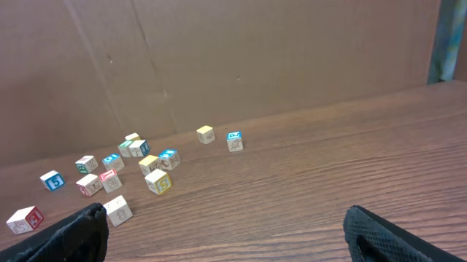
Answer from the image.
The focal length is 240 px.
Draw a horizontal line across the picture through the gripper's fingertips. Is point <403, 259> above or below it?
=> Below.
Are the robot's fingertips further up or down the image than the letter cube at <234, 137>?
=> Down.
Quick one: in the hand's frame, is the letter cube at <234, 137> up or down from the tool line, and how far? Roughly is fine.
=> 14 cm down.
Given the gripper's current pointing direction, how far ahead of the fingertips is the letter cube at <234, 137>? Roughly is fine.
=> Approx. 36 cm.
